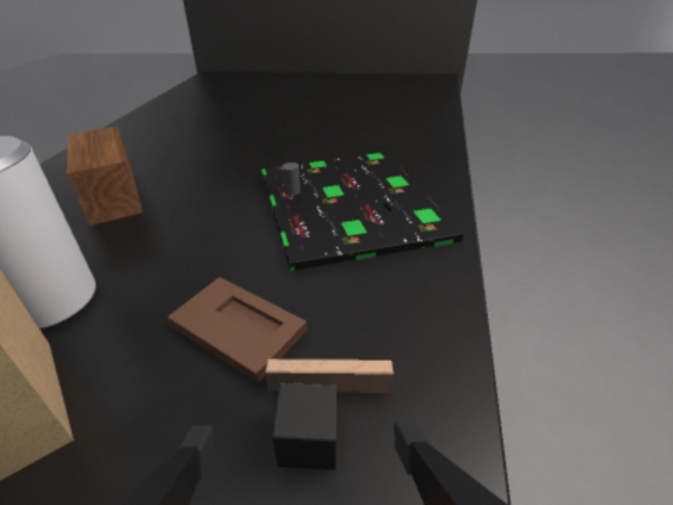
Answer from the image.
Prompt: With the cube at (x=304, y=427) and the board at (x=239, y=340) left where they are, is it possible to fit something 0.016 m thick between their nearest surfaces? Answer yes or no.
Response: Yes

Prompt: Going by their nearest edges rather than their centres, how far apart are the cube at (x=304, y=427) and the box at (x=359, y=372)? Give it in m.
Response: 0.014

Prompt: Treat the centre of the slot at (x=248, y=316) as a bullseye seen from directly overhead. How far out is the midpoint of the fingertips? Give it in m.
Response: 0.129

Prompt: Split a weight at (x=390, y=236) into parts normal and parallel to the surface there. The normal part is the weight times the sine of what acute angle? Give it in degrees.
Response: 90

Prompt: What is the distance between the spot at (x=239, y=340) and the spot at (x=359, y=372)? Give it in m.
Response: 0.081

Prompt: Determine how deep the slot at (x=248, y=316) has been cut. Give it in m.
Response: 0.005

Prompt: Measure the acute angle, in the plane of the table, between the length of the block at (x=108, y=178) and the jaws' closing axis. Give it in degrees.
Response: 67

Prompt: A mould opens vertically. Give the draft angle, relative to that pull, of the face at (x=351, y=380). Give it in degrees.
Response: 1

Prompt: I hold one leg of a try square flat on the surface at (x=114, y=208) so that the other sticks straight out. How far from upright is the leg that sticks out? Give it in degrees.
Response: 90

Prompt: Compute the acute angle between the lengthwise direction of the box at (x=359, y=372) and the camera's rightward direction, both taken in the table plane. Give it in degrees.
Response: 1

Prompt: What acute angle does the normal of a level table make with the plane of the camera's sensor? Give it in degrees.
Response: 37

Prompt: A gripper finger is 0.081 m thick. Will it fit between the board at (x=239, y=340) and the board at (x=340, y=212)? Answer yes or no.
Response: No

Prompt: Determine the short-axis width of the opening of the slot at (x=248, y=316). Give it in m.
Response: 0.018

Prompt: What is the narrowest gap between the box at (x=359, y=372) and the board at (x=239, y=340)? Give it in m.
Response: 0.004

